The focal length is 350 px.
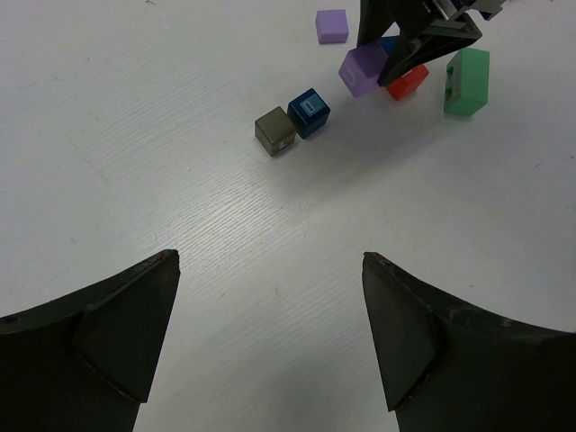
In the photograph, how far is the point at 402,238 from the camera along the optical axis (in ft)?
1.122

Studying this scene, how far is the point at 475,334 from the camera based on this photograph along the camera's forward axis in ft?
0.207

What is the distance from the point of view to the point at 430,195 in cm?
35.3

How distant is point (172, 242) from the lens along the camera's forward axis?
0.325 meters

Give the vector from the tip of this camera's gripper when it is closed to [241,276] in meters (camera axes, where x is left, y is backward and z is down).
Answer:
(0.031, -0.175, 0.036)

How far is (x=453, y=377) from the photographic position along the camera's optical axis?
71mm

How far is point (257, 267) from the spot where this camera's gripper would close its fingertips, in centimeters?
18.0

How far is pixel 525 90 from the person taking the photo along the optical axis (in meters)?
0.384

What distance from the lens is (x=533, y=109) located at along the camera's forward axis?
0.381 metres

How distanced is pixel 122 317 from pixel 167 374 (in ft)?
0.776

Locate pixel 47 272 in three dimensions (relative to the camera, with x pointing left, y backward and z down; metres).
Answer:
(0.209, -0.312, 0.047)

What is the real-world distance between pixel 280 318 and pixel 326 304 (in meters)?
0.044

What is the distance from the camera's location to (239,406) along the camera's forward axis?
302 millimetres

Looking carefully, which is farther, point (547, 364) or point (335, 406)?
point (335, 406)

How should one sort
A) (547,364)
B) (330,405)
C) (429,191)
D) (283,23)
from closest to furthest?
(547,364)
(330,405)
(429,191)
(283,23)

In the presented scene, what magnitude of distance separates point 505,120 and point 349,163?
0.181 metres

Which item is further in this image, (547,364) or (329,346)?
(329,346)

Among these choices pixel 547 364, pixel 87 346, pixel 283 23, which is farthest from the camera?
pixel 283 23

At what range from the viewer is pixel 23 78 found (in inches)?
13.59

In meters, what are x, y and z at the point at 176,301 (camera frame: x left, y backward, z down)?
(0.093, -0.315, 0.074)

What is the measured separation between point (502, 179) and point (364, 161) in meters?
0.147

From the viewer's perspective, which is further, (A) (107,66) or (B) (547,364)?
(A) (107,66)

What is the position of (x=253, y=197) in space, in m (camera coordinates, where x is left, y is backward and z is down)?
(0.027, -0.339, -0.021)

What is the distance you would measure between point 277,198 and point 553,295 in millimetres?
286

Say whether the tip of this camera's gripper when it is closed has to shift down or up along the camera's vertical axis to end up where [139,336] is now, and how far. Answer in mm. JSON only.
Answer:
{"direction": "down", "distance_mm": 20}

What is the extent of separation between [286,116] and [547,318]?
31.6 centimetres

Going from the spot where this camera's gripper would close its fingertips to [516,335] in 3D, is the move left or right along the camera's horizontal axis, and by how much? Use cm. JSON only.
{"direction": "right", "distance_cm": 4.5}
